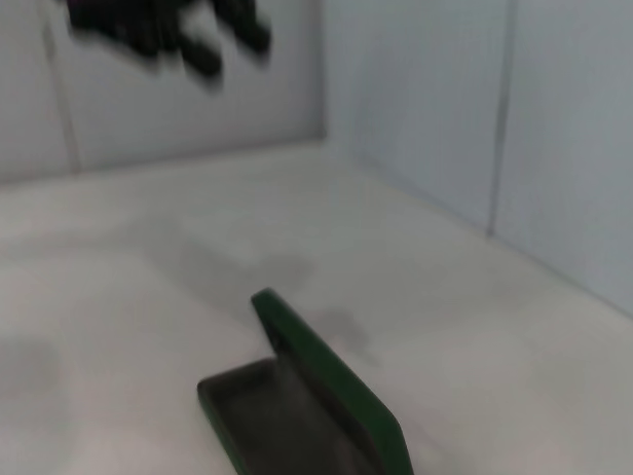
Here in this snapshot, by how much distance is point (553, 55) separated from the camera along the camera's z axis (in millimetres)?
571

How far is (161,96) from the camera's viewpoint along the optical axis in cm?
90.4

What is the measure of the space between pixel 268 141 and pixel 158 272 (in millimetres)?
445

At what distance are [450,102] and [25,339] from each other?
504 millimetres

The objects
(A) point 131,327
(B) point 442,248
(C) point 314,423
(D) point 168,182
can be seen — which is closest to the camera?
(C) point 314,423

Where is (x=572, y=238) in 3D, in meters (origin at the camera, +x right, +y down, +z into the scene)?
(0.246, 0.000, 0.596)

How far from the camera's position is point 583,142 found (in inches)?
22.10

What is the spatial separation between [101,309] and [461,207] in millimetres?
424

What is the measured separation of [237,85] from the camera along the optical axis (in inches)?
37.24

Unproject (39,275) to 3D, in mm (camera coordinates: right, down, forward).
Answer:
(-264, 36, 604)

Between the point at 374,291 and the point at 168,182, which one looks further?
the point at 168,182

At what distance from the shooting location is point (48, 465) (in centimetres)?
40.3

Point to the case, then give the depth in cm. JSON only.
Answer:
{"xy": [301, 405], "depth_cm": 44.3}

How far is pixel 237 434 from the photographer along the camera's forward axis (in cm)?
41.8

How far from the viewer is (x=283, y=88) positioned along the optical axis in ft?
3.214

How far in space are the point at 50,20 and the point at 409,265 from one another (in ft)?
1.836

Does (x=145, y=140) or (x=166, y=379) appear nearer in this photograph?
(x=166, y=379)

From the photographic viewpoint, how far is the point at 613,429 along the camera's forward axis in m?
0.445
